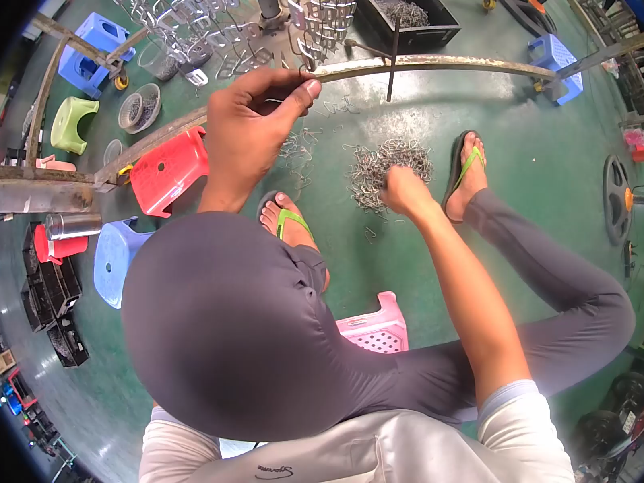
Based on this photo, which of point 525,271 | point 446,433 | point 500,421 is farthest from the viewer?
point 525,271

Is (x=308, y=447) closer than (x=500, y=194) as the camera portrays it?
Yes

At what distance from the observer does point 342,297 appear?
0.633 m

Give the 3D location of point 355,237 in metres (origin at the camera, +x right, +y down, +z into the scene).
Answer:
(0.084, -0.009, 0.619)

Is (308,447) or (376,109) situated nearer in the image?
(308,447)

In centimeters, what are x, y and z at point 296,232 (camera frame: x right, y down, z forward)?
(-5.8, -2.0, 55.7)

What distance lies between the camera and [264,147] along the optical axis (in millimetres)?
195

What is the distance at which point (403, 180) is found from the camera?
0.401m

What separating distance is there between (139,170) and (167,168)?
10.1 cm

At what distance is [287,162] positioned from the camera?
0.595m

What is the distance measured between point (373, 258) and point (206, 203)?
19.13 inches

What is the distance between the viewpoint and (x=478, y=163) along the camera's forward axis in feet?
1.698

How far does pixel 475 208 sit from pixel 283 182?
0.472 meters

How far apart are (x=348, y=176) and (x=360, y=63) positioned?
0.924ft

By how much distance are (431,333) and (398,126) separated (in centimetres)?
61.2

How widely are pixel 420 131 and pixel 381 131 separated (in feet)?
0.377

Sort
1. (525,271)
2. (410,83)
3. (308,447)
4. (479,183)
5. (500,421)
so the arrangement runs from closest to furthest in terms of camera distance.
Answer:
(500,421) → (308,447) → (525,271) → (479,183) → (410,83)

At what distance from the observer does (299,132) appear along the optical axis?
0.587 m

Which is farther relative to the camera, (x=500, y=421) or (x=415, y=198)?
(x=415, y=198)

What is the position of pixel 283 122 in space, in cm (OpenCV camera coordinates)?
(-3.4, -10.0, 19.1)

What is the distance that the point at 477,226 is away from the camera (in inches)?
19.82

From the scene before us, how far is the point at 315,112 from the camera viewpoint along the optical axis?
1.893 ft

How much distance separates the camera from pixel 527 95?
54.6cm
